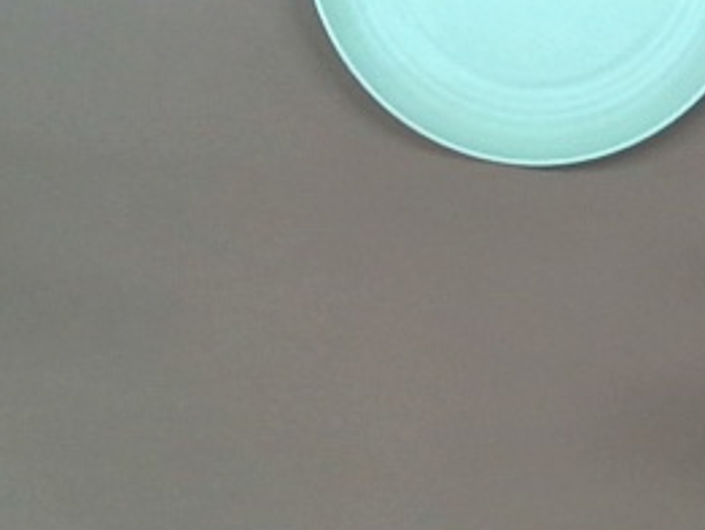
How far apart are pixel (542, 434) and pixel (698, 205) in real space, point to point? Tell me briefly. Looks like 154 millimetres.
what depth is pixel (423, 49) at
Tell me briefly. Depth: 527 millimetres.
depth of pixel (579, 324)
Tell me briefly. Estimated at 554 millimetres.
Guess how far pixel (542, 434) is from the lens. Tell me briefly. I'd say 575 millimetres.
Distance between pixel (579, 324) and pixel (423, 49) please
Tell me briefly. Approximately 168 millimetres.
